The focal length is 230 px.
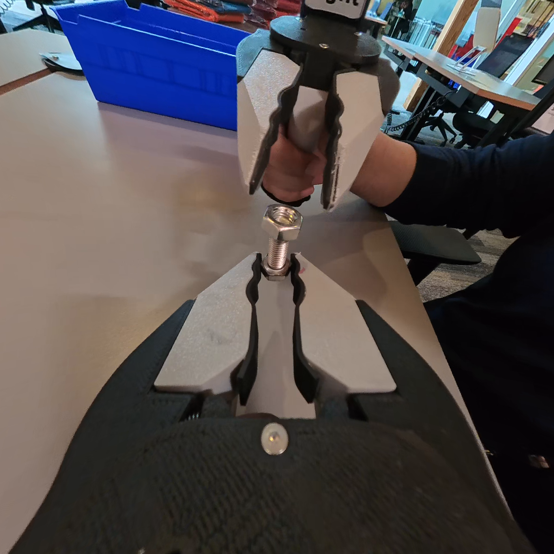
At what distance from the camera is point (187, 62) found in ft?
1.093

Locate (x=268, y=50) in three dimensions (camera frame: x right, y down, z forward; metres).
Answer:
(-0.005, -0.132, 0.135)

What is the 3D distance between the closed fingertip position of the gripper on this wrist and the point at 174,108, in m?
0.394

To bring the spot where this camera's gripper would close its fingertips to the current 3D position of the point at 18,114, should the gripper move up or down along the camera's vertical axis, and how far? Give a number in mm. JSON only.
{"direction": "up", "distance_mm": 210}

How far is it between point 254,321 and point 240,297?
1.4cm

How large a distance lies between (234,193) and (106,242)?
15.6 cm

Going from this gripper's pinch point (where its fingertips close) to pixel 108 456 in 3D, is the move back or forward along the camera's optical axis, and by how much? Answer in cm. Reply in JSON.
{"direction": "back", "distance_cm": 10.2}

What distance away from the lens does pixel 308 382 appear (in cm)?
7.2

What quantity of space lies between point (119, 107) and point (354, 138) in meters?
0.468

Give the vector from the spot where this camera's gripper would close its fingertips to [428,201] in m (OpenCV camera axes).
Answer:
(0.188, -0.078, 0.136)

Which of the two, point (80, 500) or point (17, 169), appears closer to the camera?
point (80, 500)

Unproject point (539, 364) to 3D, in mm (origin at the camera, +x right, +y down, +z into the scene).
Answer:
(244, 82, 216)

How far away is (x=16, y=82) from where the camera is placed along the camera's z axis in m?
0.378

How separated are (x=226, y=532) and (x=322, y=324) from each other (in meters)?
0.057

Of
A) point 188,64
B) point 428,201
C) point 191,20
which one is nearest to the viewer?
point 428,201

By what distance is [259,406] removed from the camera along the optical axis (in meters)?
0.162

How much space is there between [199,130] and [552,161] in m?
0.462

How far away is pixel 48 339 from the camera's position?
0.534 feet

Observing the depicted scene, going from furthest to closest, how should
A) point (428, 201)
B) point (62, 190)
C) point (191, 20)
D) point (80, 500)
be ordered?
point (191, 20) → point (428, 201) → point (62, 190) → point (80, 500)

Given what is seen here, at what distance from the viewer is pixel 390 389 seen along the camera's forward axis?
6.4cm

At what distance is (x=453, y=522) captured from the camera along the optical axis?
40mm

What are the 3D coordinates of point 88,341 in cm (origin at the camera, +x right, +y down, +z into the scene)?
(-13.6, 4.6, 16.7)

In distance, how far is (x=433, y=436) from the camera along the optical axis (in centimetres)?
5.4

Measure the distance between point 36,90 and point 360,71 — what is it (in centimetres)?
52.1

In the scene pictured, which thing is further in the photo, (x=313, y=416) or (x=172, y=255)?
(x=172, y=255)

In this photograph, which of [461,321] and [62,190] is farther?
[461,321]

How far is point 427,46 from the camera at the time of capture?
13.736ft
